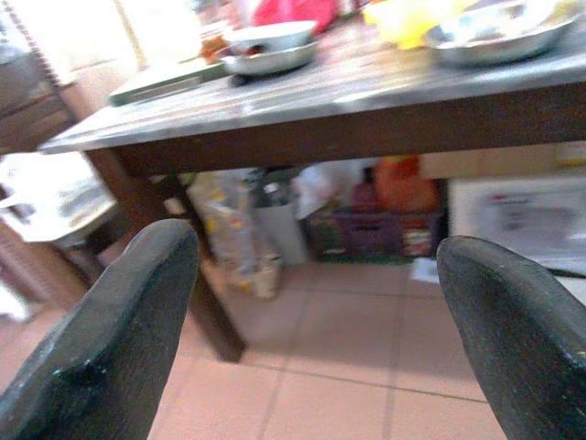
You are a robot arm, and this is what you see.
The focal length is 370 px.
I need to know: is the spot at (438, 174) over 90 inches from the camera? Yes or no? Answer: no
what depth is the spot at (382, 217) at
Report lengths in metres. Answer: 1.070 metres
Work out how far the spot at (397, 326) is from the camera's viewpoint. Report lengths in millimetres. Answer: 975 millimetres
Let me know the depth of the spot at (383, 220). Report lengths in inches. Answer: 42.4 inches
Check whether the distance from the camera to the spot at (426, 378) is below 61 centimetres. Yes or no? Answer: no
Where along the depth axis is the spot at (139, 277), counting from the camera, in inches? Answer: 2.7 inches
